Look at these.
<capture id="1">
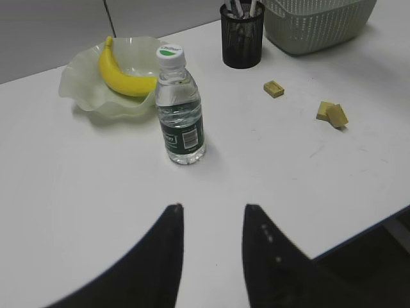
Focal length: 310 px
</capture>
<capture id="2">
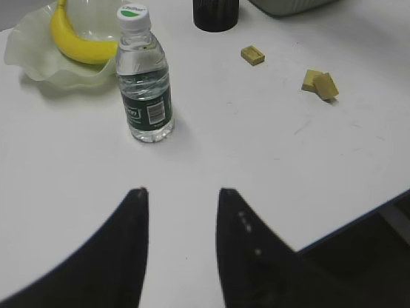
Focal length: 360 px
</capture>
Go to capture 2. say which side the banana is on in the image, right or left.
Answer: left
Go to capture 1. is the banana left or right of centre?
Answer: left
